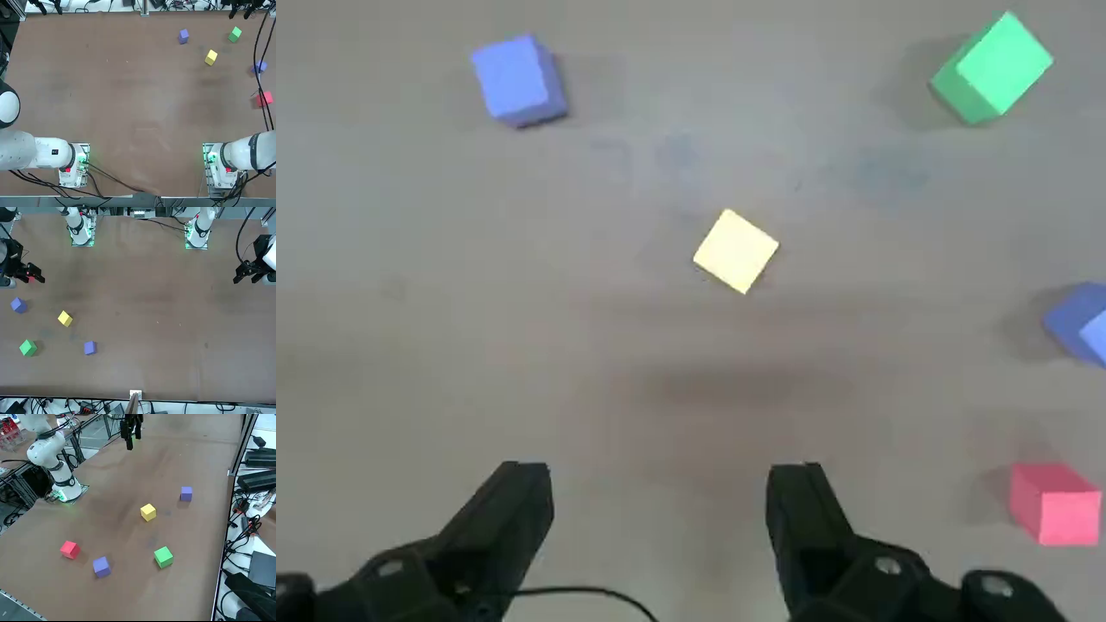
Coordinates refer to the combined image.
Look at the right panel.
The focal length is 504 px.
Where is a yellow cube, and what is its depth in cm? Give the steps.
Position in the image: (737, 252)
Endpoints: (708, 234), (763, 270)
Apparent span = sqrt((763 - 708)**2 + (270 - 234)**2) = 66 px
Physical span ~ 6.4 cm
Depth = focal length * physical span / apparent span = 504 * 6.4 / 66 = 48.9 cm
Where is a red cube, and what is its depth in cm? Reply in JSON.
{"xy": [1052, 500], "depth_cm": 51.7}
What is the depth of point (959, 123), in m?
0.503
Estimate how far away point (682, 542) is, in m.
0.617
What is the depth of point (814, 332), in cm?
55.5
